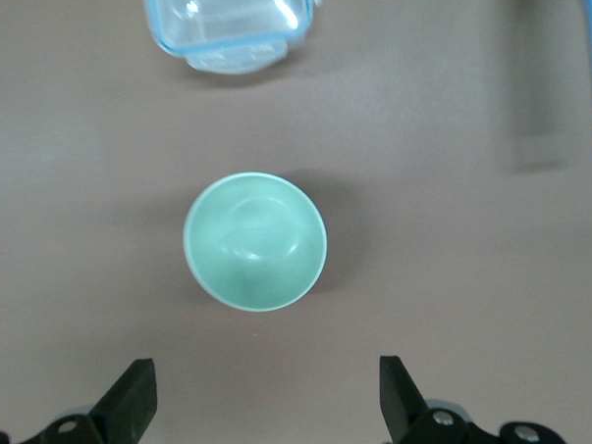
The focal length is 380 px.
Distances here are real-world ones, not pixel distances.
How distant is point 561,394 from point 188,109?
0.501 m

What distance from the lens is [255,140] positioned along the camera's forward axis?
15.22 inches

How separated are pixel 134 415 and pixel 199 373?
1.114ft

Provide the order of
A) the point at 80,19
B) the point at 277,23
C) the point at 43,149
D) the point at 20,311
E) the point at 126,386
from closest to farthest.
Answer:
the point at 126,386
the point at 277,23
the point at 80,19
the point at 43,149
the point at 20,311

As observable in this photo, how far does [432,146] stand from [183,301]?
0.313 metres

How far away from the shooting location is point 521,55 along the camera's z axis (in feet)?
1.153

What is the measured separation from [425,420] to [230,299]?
0.289 m

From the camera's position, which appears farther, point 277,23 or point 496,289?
point 496,289

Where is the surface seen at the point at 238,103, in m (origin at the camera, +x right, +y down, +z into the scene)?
(-0.058, -0.119, 0.380)

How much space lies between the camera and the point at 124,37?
0.375m

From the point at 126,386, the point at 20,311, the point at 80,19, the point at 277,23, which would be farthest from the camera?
the point at 20,311

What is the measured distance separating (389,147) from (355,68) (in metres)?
0.083

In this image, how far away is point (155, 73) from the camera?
38.0 centimetres

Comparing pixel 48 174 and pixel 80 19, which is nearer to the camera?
pixel 80 19

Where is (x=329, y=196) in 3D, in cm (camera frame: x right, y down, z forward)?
(3.4, -2.6, 39.2)

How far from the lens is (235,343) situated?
0.431m

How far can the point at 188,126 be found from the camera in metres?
0.388

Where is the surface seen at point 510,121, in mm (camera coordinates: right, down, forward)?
(205, -97, 363)

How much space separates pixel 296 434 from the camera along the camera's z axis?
445 mm

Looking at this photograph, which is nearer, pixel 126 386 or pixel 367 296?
pixel 126 386

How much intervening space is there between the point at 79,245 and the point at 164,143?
0.510 feet

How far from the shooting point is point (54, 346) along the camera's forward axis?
1.478 ft

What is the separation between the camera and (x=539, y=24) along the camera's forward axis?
34.5 cm
